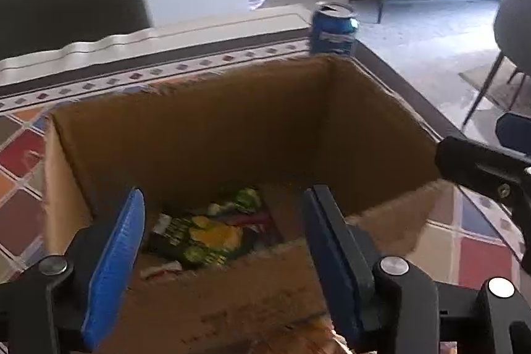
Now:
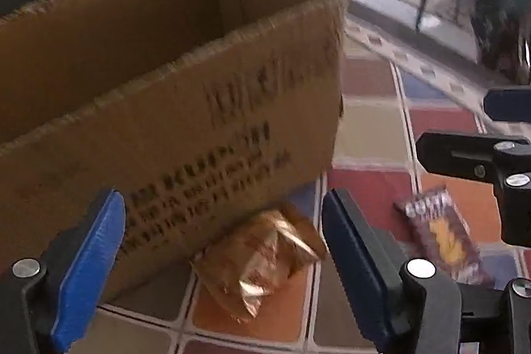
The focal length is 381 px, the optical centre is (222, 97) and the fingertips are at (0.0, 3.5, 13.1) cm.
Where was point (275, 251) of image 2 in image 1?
out of view
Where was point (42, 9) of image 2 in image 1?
[166, 91]
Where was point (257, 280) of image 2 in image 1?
out of view
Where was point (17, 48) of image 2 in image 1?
[134, 121]
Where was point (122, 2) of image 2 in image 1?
[244, 99]
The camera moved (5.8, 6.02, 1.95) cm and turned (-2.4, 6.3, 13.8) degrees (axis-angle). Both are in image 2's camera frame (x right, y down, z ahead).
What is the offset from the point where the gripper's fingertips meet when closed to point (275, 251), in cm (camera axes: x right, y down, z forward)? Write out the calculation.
Match in image 1: out of view, so can't triangulate
Depth ≈ 20.4 cm
Right of the camera ≈ 3.0 cm
Down from the camera ≈ 8.8 cm
From the fingertips = (right, down, depth) − fingertips = (3.0, 8.8, 20.4) − (0.0, 3.5, 13.1) = (3.0, 5.3, 7.3) cm
If I closed now, would that point be between the fingertips? no
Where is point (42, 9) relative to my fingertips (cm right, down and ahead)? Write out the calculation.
Match in image 1: (166, 91)
Lens distortion: too large to triangulate
Depth ≈ 24.2 cm
Right of the camera ≈ -12.7 cm
Down from the camera ≈ -6.2 cm
From the fingertips = (right, down, depth) − fingertips = (-12.7, -6.2, 24.2) − (0.0, 3.5, 13.1) = (-12.7, -9.7, 11.1) cm
If I closed now, would that point be between the fingertips? no
